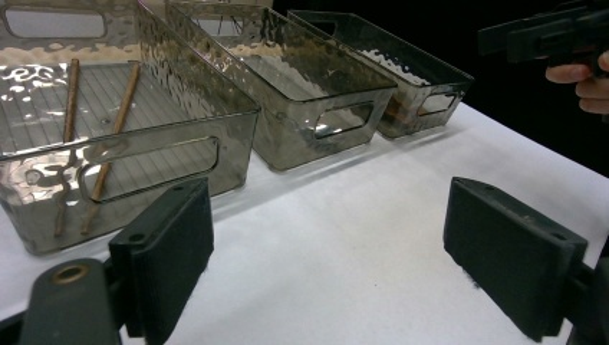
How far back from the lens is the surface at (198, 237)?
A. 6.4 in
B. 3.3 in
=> B
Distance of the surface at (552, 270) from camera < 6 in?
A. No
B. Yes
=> B
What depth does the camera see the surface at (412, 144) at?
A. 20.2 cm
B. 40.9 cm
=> B
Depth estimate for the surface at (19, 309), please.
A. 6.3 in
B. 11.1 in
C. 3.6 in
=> A
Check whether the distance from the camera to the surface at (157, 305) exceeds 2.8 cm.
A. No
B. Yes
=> B
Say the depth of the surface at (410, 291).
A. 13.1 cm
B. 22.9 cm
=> B
